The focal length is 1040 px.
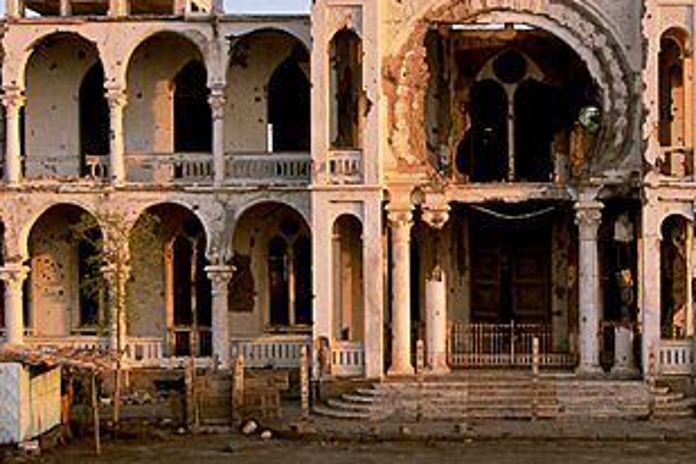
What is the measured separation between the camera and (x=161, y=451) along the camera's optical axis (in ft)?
68.2

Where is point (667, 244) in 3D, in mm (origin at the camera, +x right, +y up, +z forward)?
(7901, -304, 25001)

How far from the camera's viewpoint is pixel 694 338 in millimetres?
23175

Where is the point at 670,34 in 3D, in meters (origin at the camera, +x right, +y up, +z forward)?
(7.66, 4.72, 24.06)

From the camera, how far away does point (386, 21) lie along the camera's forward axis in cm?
2452

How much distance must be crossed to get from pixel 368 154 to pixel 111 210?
6.65m

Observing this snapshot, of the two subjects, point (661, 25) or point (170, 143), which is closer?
point (661, 25)

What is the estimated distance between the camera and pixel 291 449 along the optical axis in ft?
67.7

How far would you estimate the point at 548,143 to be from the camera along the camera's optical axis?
27141 millimetres

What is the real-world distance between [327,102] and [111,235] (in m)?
5.79

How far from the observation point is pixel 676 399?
885 inches

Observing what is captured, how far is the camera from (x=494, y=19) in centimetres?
2418

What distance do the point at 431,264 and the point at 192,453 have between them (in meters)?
7.87

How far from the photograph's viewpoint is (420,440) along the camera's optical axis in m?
20.8

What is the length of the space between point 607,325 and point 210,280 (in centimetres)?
987

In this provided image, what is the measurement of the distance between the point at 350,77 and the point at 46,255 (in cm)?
938

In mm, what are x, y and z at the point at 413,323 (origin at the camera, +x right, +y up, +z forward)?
(1690, -2329, 26682)

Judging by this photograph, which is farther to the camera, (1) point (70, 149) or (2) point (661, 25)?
(1) point (70, 149)

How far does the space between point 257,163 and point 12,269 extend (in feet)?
21.2

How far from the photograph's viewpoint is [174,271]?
2837 centimetres
